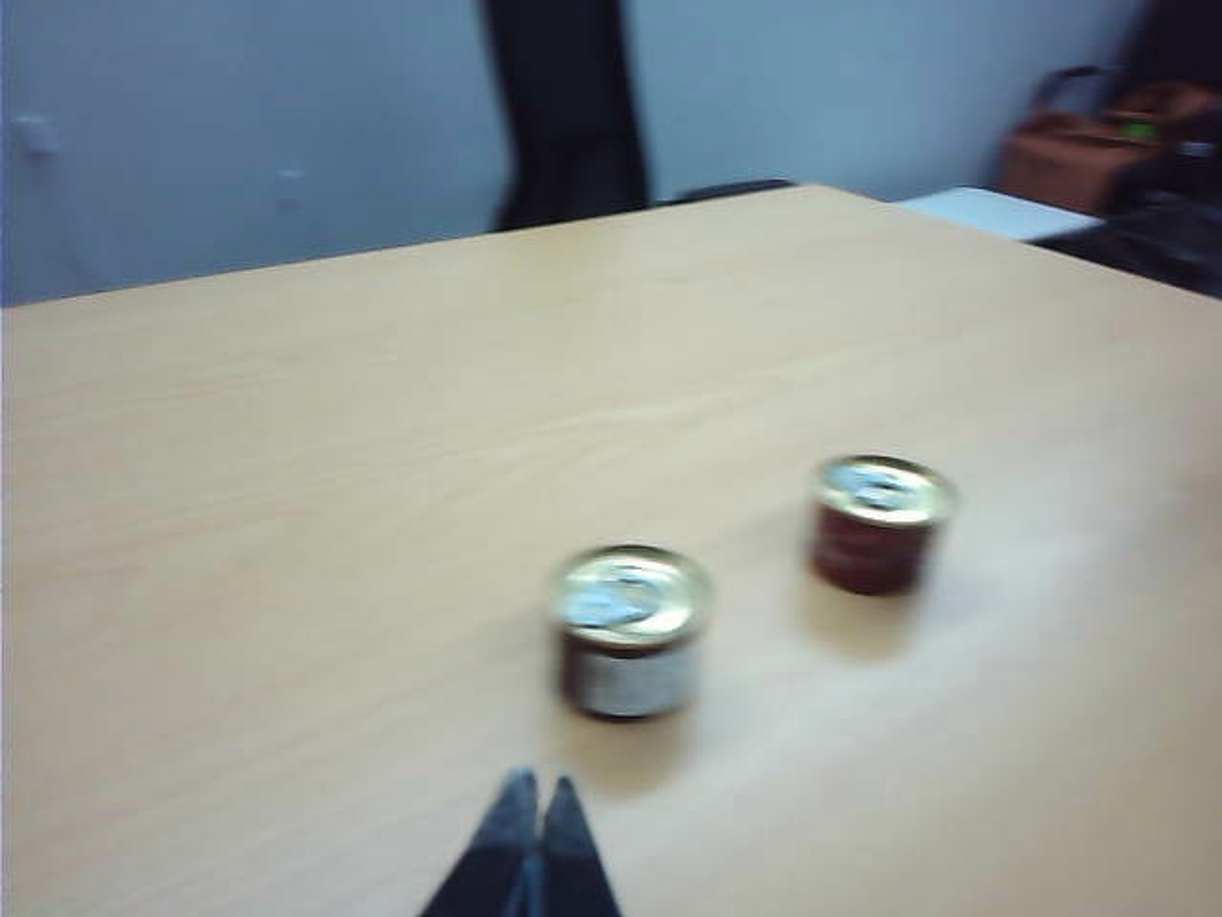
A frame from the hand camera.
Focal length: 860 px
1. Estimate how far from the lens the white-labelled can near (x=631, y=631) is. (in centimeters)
29.1 cm
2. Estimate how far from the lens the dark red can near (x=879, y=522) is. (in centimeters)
35.2 cm
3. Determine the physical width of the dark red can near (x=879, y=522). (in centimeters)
4.7 cm
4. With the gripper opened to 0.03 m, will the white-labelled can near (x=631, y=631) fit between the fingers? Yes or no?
no
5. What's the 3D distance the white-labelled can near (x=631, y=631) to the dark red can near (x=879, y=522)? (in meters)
0.123 m
